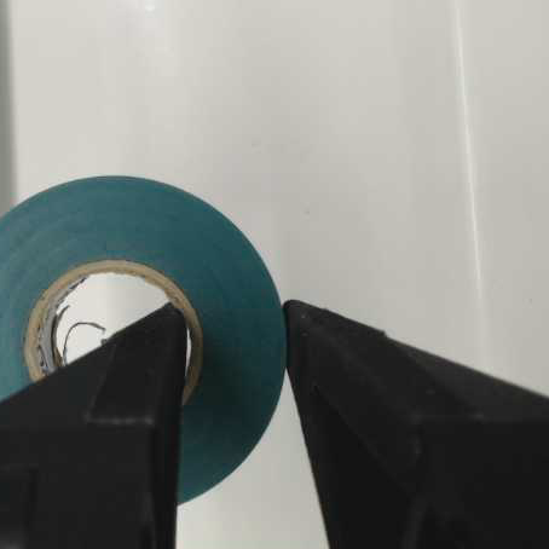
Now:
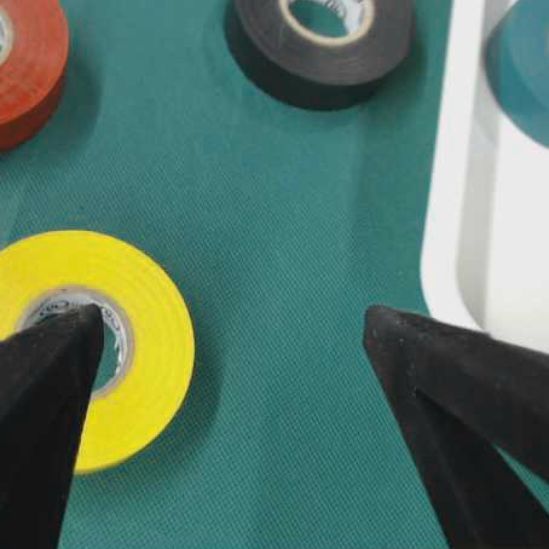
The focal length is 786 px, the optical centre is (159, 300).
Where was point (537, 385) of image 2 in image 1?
on the gripper
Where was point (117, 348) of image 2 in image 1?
out of view
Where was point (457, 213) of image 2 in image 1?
out of view
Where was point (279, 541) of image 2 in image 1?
out of view
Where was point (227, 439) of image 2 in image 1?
out of view
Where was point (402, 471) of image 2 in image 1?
out of view
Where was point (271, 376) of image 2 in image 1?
out of view
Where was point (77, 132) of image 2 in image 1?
out of view
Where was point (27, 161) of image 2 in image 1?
out of view
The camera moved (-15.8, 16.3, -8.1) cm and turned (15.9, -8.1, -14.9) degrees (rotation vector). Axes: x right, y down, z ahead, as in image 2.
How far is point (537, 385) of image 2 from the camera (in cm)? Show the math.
Match in image 1: it moves with the camera, so can't triangulate
Depth by eye ≈ 9.8 cm
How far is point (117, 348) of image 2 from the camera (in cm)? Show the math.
Match in image 1: out of view, so can't triangulate
Depth by eye ≈ 25.9 cm
